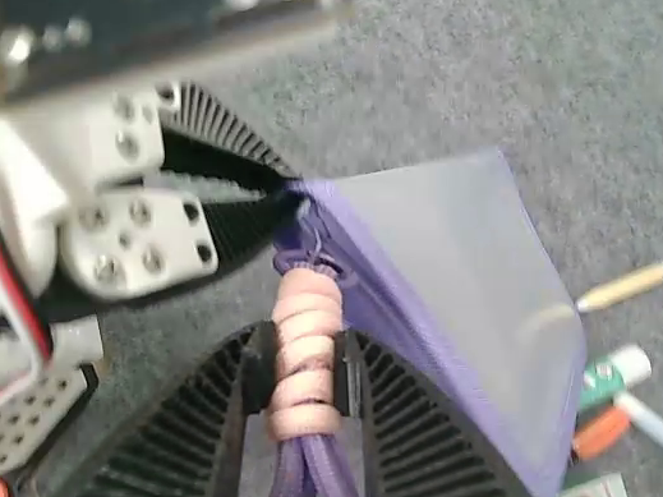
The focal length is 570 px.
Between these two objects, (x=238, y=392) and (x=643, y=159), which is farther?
(x=643, y=159)

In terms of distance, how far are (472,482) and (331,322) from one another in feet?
0.149

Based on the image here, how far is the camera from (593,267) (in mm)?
364

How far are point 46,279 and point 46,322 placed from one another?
0.010 m

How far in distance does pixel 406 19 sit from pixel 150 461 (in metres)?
0.371

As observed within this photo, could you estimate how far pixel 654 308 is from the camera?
362 mm

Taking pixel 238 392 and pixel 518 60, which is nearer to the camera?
pixel 238 392

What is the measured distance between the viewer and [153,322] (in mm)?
319

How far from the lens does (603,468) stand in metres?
0.330

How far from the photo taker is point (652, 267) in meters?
0.365

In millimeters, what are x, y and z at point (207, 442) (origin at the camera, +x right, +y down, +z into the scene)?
(-19, 30, 90)

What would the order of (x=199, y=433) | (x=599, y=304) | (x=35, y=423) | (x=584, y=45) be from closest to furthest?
(x=199, y=433), (x=35, y=423), (x=599, y=304), (x=584, y=45)

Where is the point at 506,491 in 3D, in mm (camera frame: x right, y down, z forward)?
(25, 34, 81)

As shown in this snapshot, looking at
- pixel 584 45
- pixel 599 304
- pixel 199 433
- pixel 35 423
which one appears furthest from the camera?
pixel 584 45

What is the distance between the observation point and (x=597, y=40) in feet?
1.356

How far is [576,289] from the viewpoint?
14.09 inches

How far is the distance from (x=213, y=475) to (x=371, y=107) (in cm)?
31.7

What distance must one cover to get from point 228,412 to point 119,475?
2.1cm

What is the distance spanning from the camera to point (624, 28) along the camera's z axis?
16.52 inches

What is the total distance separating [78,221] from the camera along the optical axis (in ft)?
0.354

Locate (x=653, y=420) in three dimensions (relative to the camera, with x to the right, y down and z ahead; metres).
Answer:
(0.189, 0.101, 0.334)

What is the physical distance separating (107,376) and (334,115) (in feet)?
0.664
